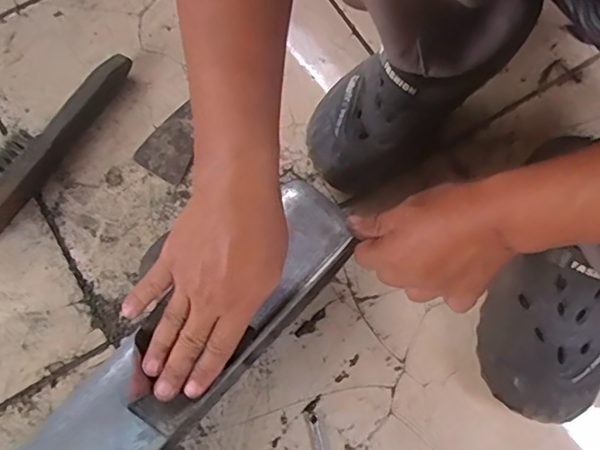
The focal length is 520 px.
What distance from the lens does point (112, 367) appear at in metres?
0.396

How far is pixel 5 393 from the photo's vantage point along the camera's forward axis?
0.481 m

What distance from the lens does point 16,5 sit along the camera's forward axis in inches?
23.30

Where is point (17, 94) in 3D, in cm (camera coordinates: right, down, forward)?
(-31.7, -14.6, 56.4)

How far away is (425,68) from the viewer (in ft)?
1.263

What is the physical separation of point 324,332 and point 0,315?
321 mm

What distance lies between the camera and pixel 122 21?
0.596 metres

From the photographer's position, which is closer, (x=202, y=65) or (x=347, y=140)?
(x=202, y=65)

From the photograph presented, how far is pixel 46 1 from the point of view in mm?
597

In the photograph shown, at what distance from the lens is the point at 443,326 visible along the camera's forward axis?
525 mm

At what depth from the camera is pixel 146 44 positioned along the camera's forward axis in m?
0.592

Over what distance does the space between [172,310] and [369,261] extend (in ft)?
0.506

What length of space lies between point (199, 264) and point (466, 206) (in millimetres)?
183

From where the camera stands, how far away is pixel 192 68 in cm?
30.5

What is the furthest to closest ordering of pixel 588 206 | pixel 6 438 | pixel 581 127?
pixel 581 127 > pixel 6 438 > pixel 588 206

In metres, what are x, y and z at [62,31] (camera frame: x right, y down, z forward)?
(-0.276, -0.225, 0.588)

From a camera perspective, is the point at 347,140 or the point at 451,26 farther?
the point at 347,140

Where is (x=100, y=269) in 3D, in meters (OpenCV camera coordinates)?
(-0.203, 0.045, 0.519)

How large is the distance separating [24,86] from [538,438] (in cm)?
64.2

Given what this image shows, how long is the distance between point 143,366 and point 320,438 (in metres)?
0.197

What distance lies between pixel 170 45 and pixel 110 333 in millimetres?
330

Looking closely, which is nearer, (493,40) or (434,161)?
(493,40)

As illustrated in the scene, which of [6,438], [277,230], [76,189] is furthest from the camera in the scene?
[76,189]
